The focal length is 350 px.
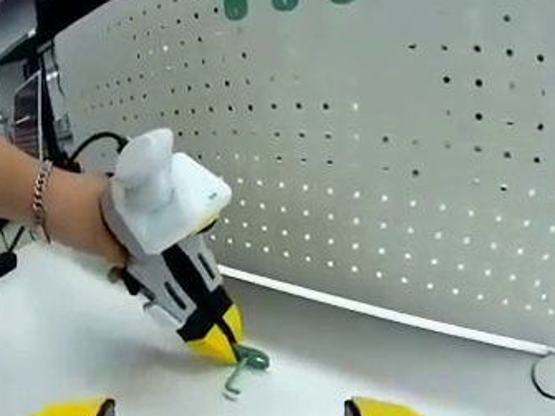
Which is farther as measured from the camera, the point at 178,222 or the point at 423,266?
the point at 423,266

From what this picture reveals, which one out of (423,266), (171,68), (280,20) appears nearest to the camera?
(280,20)

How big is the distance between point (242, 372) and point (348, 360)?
0.315ft

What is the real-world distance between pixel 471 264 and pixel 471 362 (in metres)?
0.091

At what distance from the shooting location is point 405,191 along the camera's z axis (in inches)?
11.28

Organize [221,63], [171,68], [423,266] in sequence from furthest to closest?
[171,68]
[221,63]
[423,266]

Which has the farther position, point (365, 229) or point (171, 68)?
point (171, 68)

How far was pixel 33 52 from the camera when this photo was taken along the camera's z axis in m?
0.624

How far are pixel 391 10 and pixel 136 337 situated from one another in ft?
1.271

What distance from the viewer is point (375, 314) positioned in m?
0.344

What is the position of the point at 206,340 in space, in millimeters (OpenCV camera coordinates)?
(-56, 108, 266)

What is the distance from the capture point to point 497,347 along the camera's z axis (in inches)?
10.90

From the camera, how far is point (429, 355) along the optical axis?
28.4cm

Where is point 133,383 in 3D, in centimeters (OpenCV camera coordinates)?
(-12.7, 15.9, 26.9)

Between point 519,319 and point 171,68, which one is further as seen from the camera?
point 171,68

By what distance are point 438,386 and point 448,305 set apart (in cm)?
8.0

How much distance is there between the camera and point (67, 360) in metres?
0.291

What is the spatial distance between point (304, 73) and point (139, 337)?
305 mm

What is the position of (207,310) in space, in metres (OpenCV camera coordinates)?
(-0.056, 0.085, 0.277)

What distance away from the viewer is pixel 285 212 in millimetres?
359

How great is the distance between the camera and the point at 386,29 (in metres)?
0.242

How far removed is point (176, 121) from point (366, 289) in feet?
0.912

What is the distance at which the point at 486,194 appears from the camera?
249 millimetres
